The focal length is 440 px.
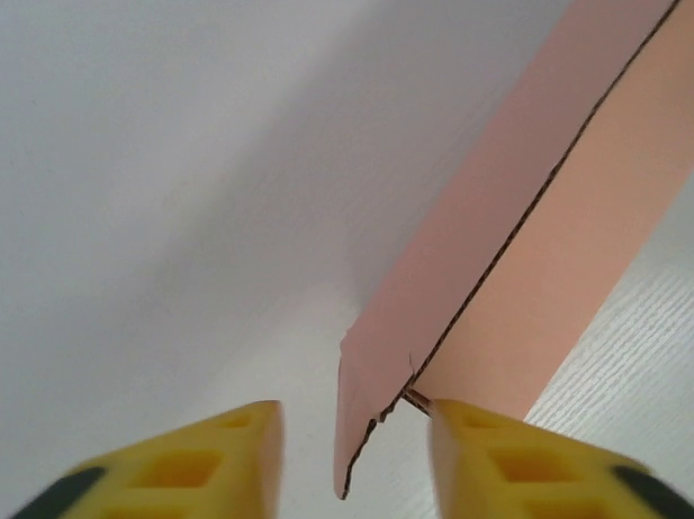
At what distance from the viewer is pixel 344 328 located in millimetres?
216

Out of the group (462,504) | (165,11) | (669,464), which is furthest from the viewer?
(165,11)

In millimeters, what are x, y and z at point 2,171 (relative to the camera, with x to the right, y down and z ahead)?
(-186, -48, 233)

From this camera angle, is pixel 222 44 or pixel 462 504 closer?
pixel 462 504

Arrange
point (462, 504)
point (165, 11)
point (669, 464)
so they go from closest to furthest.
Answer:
1. point (462, 504)
2. point (669, 464)
3. point (165, 11)

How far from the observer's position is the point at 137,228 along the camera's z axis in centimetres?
22.6

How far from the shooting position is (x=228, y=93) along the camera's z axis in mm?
226

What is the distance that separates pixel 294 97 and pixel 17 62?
0.155 meters

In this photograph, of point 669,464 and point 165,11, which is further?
point 165,11

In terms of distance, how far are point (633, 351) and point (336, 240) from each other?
0.149 metres

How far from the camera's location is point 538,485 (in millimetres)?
61

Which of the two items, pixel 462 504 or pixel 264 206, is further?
pixel 264 206

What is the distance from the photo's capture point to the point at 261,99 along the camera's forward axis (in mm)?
224

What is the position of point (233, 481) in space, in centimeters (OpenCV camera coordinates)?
(-1.6, 3.1, 6.2)

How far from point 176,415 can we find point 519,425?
192 mm

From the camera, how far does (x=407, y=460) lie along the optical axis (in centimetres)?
21.2

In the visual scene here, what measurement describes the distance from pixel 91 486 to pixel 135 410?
184 mm

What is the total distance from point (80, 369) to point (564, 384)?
0.242 metres

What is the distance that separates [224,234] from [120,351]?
8.1 centimetres

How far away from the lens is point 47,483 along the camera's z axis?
0.225m

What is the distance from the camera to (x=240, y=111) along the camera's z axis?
225mm

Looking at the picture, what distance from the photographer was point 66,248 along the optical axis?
22.9 centimetres

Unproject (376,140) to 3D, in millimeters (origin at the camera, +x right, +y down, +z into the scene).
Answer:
(14, -59, 219)
